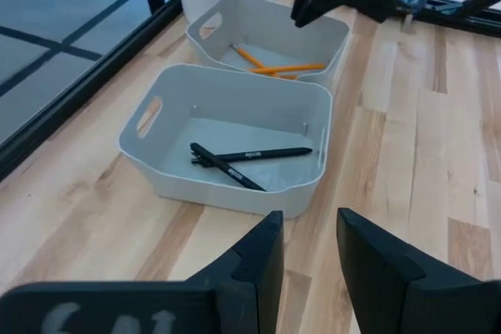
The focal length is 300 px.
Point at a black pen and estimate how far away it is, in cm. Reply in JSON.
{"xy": [200, 151], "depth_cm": 34.9}
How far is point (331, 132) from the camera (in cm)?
40.8
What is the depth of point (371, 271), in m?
0.075
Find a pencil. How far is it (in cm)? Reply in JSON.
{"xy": [310, 66], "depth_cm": 46.4}
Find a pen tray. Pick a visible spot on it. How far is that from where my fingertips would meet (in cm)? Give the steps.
Where the fingertips would meet: at (309, 222), depth ≈ 11.0 cm
Pen tray: at (236, 111), depth ≈ 38.6 cm
Forward = object depth − fingertip depth = 38.6 − 11.0 = 27.6 cm
Right of the fingertips ≈ -6.8 cm
Down from the fingertips ≈ -9.4 cm
Distance = √(forward² + right² + down²) = √(27.6² + (-6.8)² + (-9.4)²) = 29.9 cm
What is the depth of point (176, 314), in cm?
3.6
